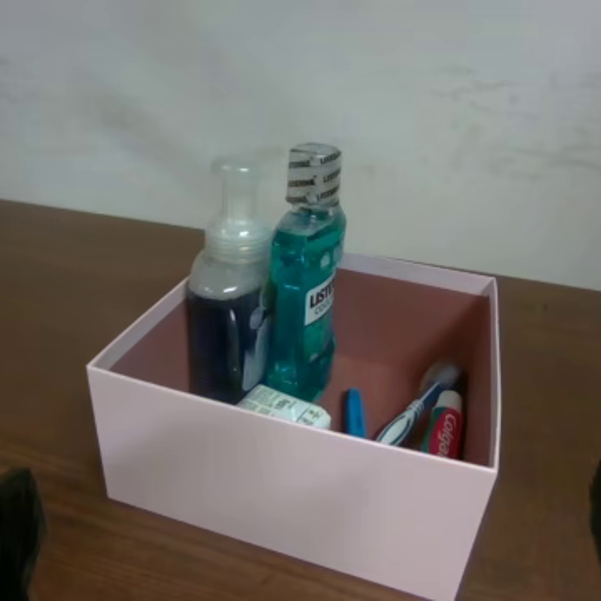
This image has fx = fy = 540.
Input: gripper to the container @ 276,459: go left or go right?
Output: left
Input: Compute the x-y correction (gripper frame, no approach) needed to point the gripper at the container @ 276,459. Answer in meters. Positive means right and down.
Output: [-0.013, 0.097]
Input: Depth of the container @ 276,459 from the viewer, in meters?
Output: 0.246
